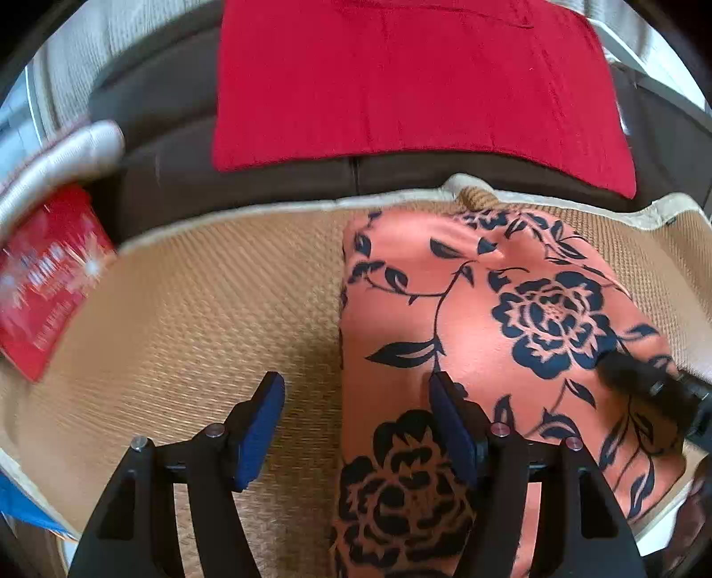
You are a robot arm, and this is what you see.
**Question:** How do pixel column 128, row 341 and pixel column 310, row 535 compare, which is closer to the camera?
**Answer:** pixel column 310, row 535

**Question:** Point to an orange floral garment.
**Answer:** column 467, row 320

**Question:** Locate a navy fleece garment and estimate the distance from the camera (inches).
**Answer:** I don't see a navy fleece garment.

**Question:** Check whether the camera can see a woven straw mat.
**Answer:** yes

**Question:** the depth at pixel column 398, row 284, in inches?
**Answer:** 6.4 in

